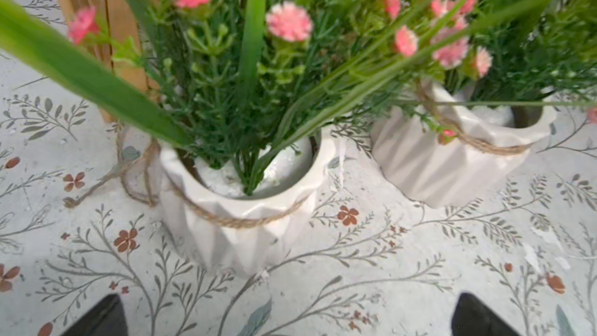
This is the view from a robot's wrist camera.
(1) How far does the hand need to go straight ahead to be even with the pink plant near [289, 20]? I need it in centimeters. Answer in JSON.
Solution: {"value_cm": 1.3}
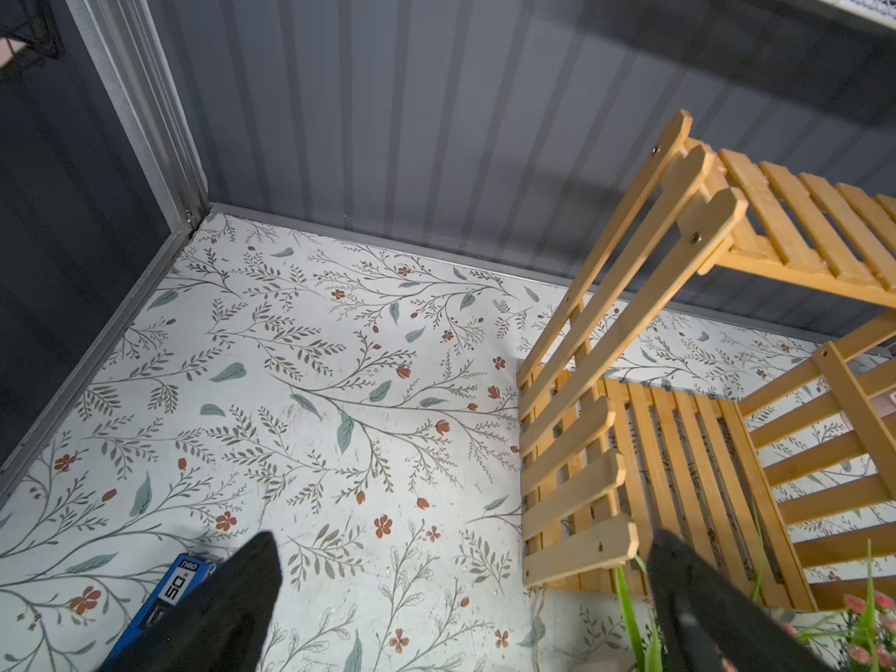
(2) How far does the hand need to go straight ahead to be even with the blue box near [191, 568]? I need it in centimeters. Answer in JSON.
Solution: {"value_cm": 10.3}
